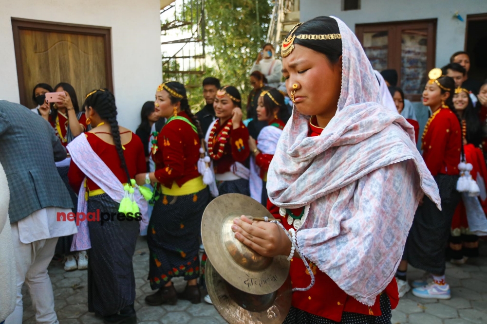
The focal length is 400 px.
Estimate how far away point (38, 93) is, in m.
4.87
